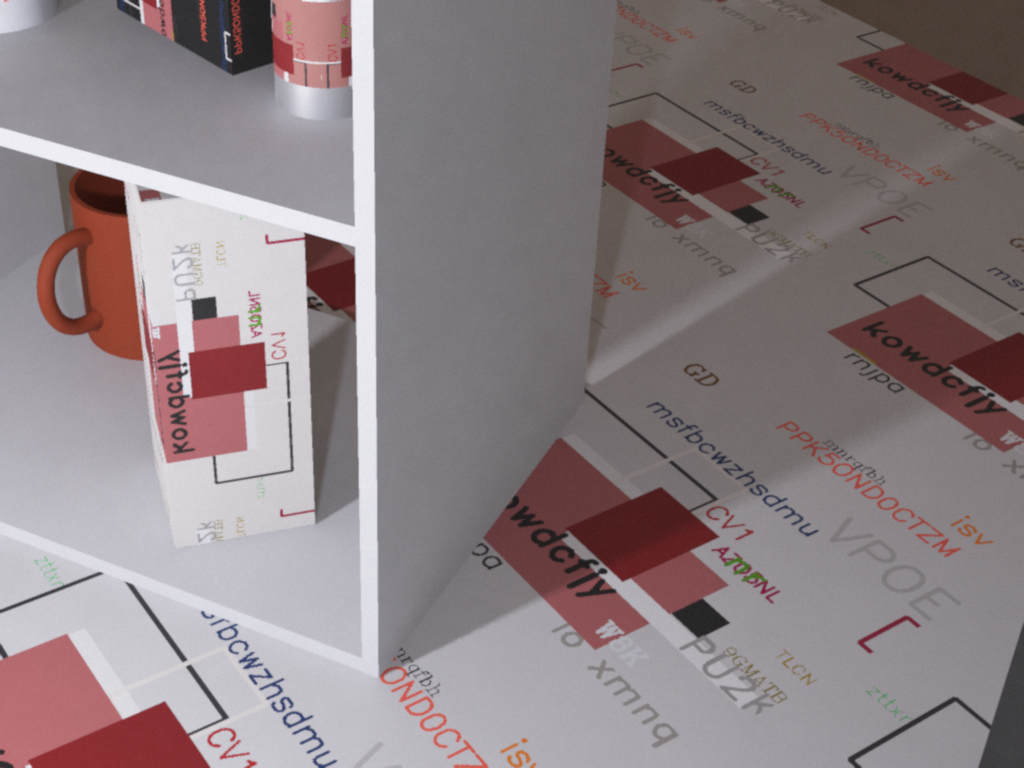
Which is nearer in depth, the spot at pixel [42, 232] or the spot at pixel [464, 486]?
The spot at pixel [464, 486] is closer.
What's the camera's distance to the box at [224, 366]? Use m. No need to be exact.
0.76 m.
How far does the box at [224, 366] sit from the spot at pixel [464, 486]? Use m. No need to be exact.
Around 0.13 m.
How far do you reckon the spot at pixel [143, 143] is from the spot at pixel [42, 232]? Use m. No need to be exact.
Approximately 0.40 m.
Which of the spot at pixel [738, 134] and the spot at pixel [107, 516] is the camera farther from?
It's the spot at pixel [738, 134].
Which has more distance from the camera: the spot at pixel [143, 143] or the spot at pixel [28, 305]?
The spot at pixel [28, 305], I'd say.
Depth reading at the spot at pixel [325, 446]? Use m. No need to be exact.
The spot at pixel [325, 446] sits about 0.89 m away.
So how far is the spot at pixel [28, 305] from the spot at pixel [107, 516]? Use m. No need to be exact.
Somewhere around 0.21 m.
